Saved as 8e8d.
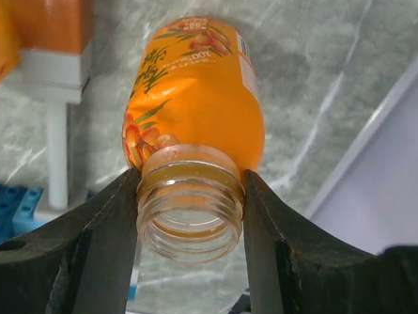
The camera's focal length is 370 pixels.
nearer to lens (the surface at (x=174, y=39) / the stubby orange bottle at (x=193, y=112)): The stubby orange bottle at (x=193, y=112)
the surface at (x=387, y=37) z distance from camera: 9.1 inches
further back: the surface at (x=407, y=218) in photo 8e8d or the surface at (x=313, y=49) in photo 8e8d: The surface at (x=407, y=218) in photo 8e8d
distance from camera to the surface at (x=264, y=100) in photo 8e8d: 10.0 inches
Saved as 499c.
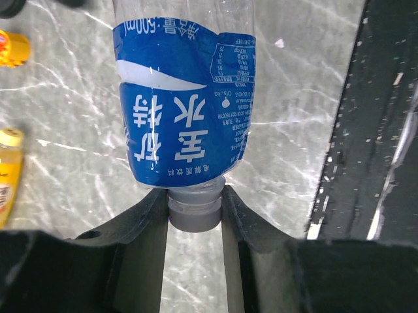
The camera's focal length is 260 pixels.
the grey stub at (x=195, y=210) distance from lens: 4.9 inches
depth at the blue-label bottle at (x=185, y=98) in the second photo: 3.7 inches
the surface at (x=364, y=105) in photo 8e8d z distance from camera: 10.2 inches
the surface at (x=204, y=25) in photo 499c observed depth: 3.8 inches
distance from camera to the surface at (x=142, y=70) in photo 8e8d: 6.6 inches
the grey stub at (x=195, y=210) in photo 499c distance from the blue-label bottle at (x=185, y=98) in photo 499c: 2.2 inches
